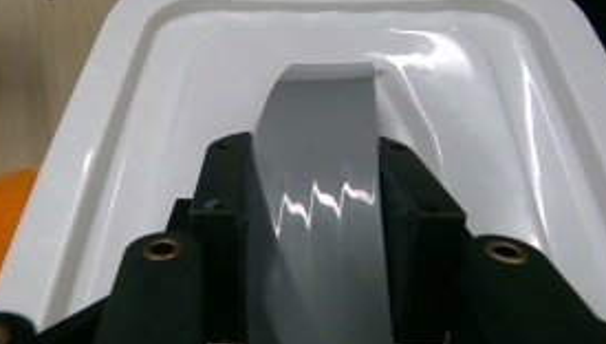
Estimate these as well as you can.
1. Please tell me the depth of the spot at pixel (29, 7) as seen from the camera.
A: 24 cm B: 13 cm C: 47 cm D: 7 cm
C: 47 cm
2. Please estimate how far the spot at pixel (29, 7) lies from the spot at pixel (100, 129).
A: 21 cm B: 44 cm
B: 44 cm
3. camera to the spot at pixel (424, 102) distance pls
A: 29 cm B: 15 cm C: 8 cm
B: 15 cm
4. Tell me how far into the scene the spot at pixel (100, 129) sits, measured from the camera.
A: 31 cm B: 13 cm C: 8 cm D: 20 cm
B: 13 cm
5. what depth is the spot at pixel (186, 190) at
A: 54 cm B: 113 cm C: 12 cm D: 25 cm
C: 12 cm
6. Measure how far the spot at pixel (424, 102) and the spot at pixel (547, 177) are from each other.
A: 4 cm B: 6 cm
A: 4 cm
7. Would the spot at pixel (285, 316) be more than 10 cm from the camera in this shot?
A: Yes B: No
B: No
